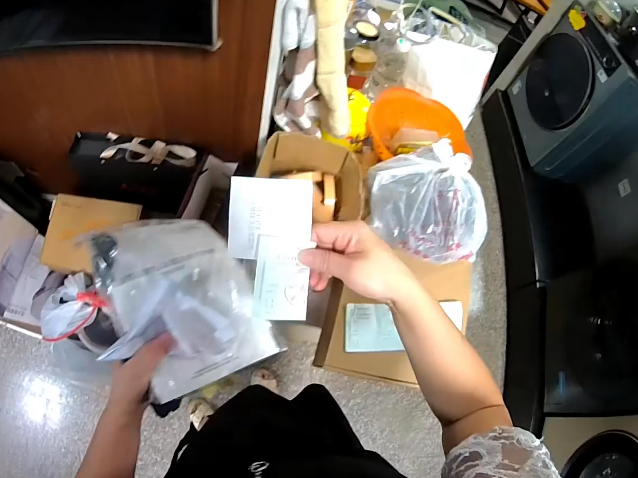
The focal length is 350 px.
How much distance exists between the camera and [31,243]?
634 mm

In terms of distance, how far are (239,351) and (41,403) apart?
131.9 centimetres

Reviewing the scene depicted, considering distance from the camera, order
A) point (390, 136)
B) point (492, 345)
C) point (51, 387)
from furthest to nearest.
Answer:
1. point (492, 345)
2. point (51, 387)
3. point (390, 136)

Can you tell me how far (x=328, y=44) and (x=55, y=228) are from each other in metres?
0.664

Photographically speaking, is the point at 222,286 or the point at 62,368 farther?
the point at 62,368

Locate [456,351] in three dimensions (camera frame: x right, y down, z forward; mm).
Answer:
(145, 115, 332)

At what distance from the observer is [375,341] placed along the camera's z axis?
1.835 ft

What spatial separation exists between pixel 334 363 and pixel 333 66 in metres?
0.442

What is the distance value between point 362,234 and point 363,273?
3.5cm

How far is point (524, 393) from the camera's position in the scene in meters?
1.202

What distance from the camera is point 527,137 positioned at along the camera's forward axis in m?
1.568

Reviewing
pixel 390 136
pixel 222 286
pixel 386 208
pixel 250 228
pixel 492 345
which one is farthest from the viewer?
pixel 492 345

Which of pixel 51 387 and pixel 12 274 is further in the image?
pixel 51 387

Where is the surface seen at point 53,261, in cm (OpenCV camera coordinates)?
(-57.3, 5.5, 60.7)

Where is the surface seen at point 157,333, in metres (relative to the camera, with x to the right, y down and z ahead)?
(-0.171, 0.104, 0.341)

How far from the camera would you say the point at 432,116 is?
2.460ft

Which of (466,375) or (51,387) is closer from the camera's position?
(466,375)

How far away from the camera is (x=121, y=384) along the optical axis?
0.307 meters

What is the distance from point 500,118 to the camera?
177.0cm

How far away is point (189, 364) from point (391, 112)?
0.682 metres

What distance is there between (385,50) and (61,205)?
82.0cm

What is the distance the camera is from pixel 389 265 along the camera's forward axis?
319mm

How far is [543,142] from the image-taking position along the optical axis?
1471mm
